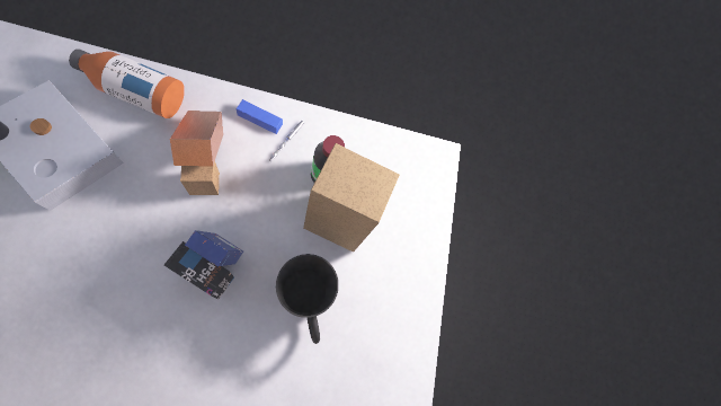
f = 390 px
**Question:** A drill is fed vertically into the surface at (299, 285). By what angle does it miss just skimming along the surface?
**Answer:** approx. 90°

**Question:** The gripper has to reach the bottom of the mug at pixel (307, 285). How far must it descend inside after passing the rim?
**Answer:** approx. 75 mm

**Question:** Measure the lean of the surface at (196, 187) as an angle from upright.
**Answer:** approx. 0°

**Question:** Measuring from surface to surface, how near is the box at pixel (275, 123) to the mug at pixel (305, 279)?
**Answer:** approx. 219 mm

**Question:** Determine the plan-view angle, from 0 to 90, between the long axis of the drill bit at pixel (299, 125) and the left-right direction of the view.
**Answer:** approx. 57°

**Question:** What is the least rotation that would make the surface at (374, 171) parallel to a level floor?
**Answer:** approx. 0°

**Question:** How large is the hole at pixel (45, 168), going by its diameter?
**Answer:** approx. 27 mm

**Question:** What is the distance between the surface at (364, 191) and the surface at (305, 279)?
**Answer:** approx. 195 mm

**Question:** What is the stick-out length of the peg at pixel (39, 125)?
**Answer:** approx. 7 mm

